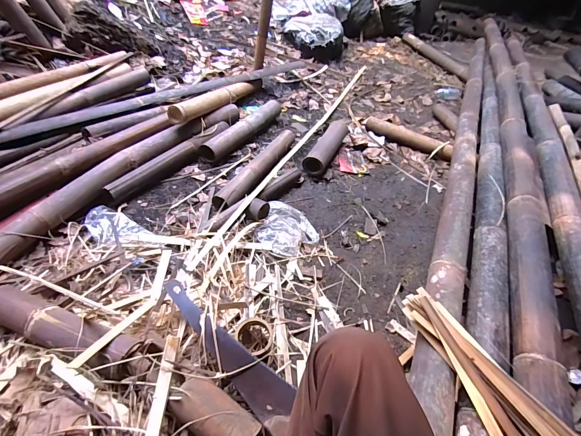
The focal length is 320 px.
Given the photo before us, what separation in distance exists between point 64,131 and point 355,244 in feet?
3.37

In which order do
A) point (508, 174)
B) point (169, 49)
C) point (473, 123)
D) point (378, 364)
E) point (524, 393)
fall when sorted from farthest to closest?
point (169, 49), point (473, 123), point (508, 174), point (524, 393), point (378, 364)

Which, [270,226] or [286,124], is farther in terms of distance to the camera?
[286,124]

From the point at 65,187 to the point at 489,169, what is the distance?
1.37 meters

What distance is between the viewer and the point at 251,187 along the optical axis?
1.06 m

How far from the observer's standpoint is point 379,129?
1450 mm

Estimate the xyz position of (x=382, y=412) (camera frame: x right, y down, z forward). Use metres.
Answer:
(0.102, 0.216, 0.361)

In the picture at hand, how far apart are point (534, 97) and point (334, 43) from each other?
1095 millimetres

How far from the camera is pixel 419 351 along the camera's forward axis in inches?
26.31

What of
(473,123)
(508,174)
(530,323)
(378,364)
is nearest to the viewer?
(378,364)

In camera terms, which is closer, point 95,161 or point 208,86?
point 95,161

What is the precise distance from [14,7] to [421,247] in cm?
155.7

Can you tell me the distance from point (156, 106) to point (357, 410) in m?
1.25

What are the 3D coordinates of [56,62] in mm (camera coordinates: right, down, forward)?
(-875, -580, 1212)

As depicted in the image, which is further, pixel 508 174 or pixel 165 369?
pixel 508 174

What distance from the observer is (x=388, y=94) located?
6.022ft

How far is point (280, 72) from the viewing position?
5.579 ft

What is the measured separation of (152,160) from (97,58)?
53.7cm

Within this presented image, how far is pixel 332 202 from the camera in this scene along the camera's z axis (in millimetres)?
1123

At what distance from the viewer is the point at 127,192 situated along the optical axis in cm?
101.2

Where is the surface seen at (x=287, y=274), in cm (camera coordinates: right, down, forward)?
(-0.7, 15.6, 90.2)

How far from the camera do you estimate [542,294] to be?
2.435 ft

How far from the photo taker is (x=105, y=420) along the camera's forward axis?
1.934 ft
